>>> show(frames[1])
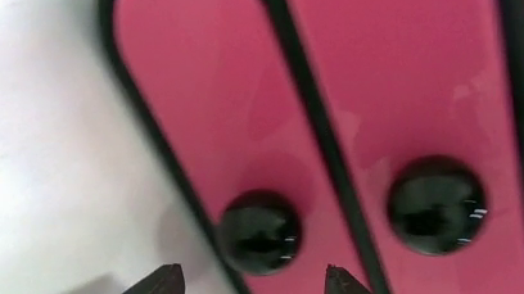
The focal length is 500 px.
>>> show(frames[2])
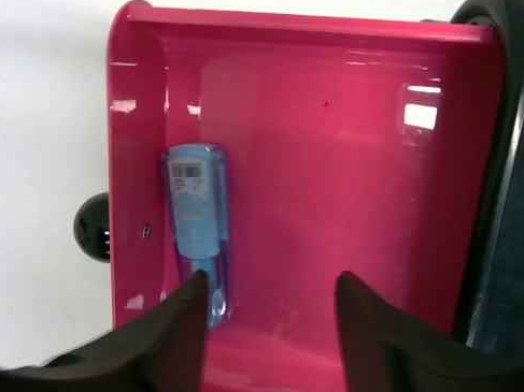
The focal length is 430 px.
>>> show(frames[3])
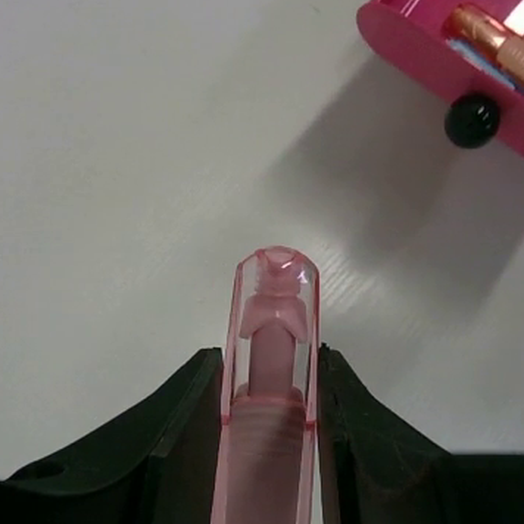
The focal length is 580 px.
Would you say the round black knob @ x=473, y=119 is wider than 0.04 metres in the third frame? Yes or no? no
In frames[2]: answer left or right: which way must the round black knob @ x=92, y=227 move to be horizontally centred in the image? right
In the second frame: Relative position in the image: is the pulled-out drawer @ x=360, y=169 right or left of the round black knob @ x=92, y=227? right
